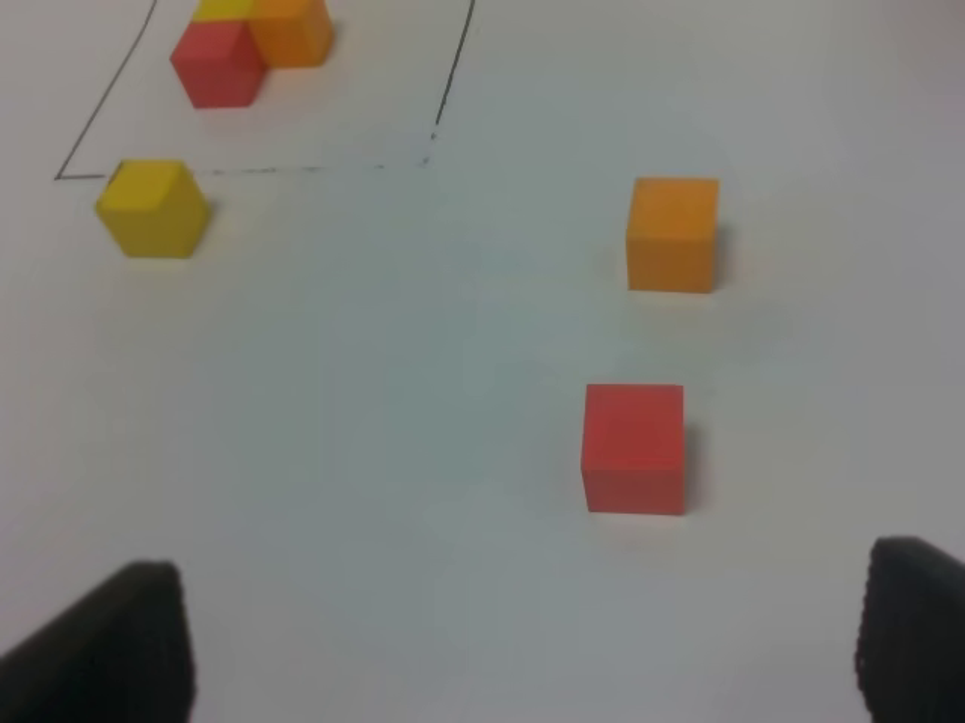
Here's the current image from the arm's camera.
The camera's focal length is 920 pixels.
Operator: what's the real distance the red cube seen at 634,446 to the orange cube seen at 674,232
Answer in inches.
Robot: 4.6in
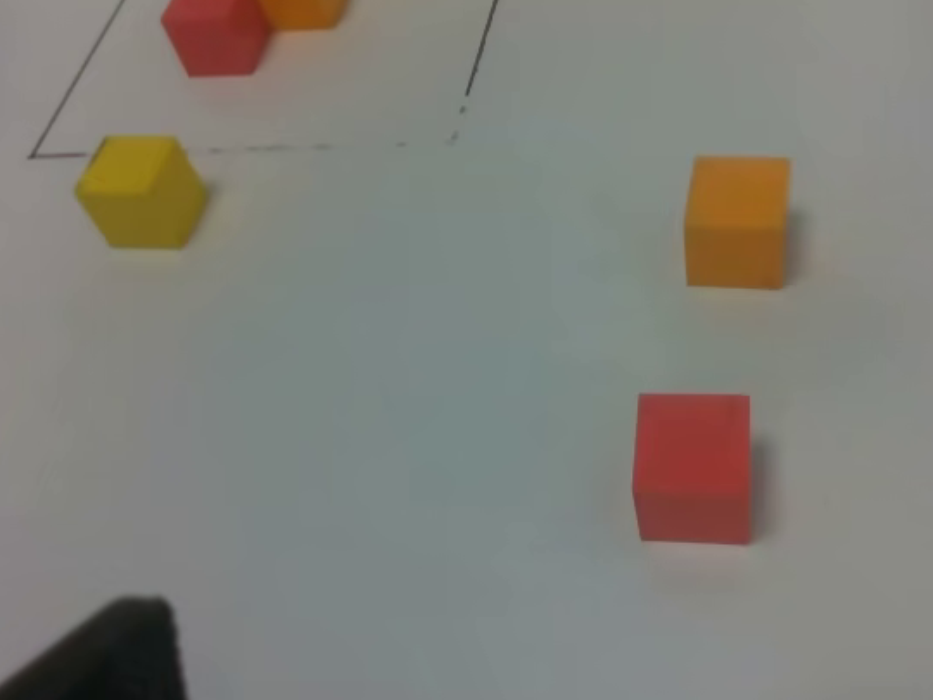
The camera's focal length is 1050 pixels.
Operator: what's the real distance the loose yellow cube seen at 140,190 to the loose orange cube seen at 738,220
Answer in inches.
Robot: 10.9in
